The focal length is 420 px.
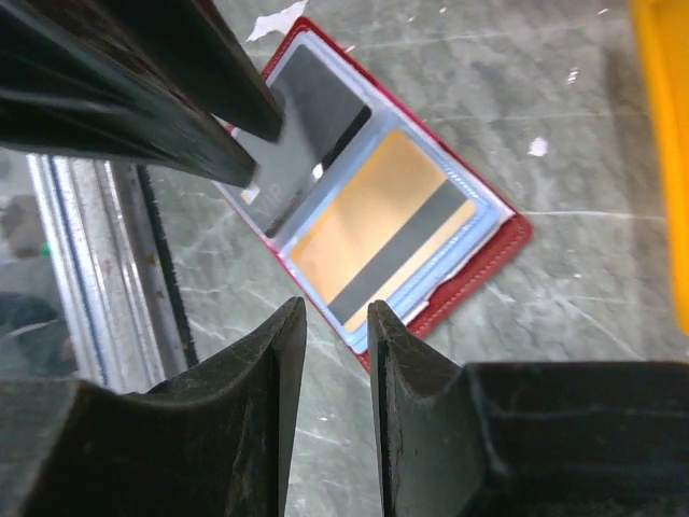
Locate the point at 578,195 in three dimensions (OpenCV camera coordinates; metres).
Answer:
(0.091, -0.024, 0.170)

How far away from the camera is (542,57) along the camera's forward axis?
0.566ft

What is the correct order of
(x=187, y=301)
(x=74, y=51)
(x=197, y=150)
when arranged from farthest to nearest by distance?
(x=187, y=301) → (x=197, y=150) → (x=74, y=51)

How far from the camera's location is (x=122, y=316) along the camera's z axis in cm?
29.8

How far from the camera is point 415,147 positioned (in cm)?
18.8

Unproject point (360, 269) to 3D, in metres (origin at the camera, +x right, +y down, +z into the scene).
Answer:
(0.004, 0.007, 0.203)

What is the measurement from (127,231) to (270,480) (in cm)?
26.0

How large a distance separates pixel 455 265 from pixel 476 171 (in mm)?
43

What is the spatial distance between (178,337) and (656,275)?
284 mm

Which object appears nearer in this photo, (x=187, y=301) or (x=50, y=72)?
(x=50, y=72)

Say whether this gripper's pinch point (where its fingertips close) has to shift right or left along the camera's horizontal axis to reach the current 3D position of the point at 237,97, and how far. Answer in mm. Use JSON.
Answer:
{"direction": "left", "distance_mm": 36}

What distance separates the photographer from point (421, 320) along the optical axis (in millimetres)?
193

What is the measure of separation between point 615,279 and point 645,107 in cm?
6.6

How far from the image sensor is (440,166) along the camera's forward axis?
0.603 feet

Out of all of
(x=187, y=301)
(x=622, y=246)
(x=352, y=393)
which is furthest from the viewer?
(x=187, y=301)

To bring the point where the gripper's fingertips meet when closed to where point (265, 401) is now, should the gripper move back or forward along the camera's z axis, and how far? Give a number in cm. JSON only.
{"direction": "back", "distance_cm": 6.9}

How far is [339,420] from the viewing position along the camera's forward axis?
0.743ft

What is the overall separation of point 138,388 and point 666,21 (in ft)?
1.120

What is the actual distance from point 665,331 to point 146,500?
0.184 m

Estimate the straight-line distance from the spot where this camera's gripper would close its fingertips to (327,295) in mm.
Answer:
63

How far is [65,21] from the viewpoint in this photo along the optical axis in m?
0.092

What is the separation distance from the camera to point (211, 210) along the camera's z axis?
0.841 feet

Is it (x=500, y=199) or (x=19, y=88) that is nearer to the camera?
(x=19, y=88)

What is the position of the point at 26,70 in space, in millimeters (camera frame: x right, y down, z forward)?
(-86, -49, 110)

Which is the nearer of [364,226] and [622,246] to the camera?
[622,246]

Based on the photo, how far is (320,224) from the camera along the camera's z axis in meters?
0.212

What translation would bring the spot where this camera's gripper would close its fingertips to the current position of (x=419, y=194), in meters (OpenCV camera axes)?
(0.033, -0.044, 0.038)
